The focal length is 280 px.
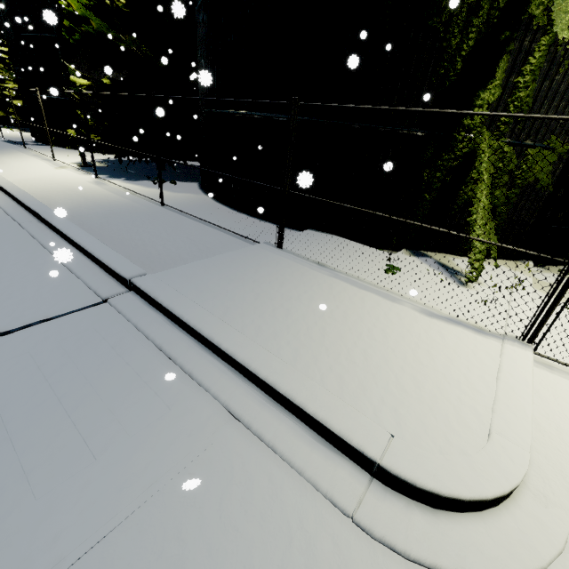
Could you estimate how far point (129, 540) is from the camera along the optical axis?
6.59 ft

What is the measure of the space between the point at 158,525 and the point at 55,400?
172 cm

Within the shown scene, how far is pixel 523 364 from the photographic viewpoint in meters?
3.76

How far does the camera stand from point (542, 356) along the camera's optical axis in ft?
13.7

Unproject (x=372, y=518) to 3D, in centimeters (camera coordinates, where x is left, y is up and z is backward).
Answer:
(-68, -183, -222)

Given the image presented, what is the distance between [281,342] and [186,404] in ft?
4.29

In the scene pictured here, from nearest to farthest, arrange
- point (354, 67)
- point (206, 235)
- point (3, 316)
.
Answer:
1. point (354, 67)
2. point (3, 316)
3. point (206, 235)

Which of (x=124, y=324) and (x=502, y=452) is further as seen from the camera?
(x=124, y=324)

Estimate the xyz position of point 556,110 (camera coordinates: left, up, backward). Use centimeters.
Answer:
(-585, 375, -613)

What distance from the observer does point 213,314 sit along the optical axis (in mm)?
4074

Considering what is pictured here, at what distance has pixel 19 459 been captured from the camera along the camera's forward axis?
7.83ft

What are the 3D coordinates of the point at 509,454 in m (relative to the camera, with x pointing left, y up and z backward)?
(-2.05, -1.55, -2.59)

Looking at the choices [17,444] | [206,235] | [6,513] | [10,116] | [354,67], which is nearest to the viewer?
[6,513]

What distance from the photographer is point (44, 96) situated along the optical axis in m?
14.1

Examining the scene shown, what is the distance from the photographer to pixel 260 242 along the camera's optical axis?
736 cm

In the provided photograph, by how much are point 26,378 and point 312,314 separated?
3.51 meters

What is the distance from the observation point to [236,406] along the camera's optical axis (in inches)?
117

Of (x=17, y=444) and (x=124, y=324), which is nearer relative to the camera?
(x=17, y=444)

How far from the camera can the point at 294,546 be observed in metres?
2.08

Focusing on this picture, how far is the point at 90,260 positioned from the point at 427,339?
239 inches

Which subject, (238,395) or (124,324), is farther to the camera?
(124,324)

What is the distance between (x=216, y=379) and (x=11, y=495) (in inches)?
70.1

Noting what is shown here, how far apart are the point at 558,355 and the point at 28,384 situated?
7087 mm
